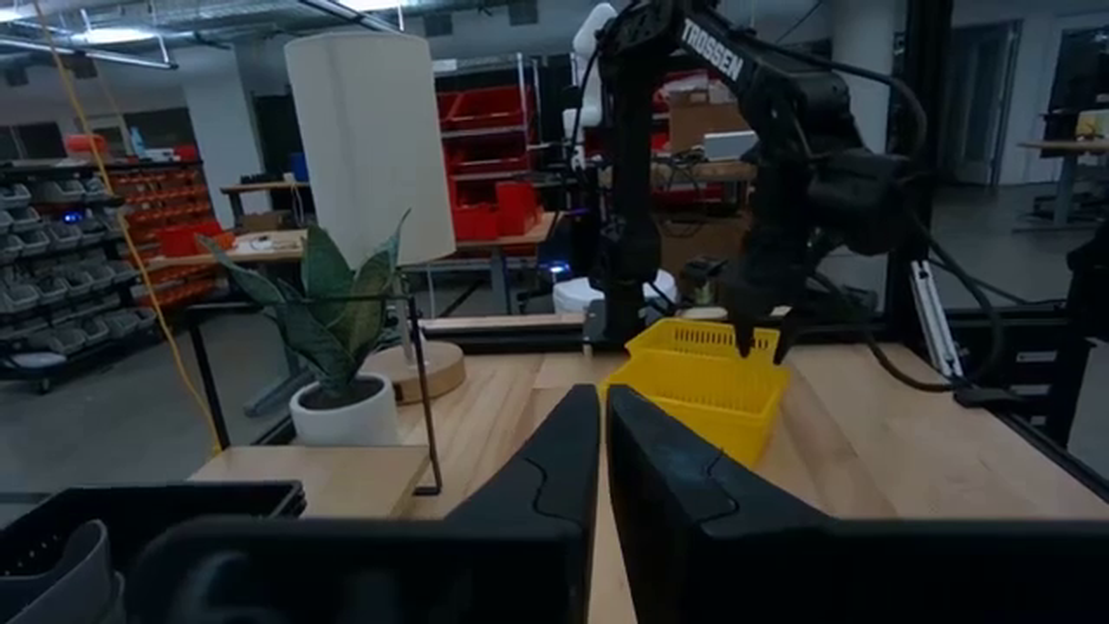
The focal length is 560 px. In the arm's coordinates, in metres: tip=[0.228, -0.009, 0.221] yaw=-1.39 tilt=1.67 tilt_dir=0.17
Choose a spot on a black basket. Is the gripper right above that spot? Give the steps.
Black basket: at (141, 510)
Where the gripper would land: below the image
Error right in the image ≈ -0.274 m
Error up in the image ≈ 0.198 m
Image right, in the arm's axes = (cos(yaw), sin(yaw)) = (cos(-1.39), sin(-1.39)) = (0.180, -0.984)
Image up, in the arm's axes = (-sin(yaw), cos(yaw)) = (0.984, 0.180)
Move = error right × image right + error up × image up = -0.274 × (0.180, -0.984) + 0.198 × (0.984, 0.180) = (0.146, 0.305) m
New position = tip + move = (0.228, -0.009) + (0.146, 0.305) = (0.374, 0.296) m
Length of the move = √(0.146² + 0.305²) = 0.338 m
Lined up (within 0.02 m)? 0.338 ≥ 0.02, so no
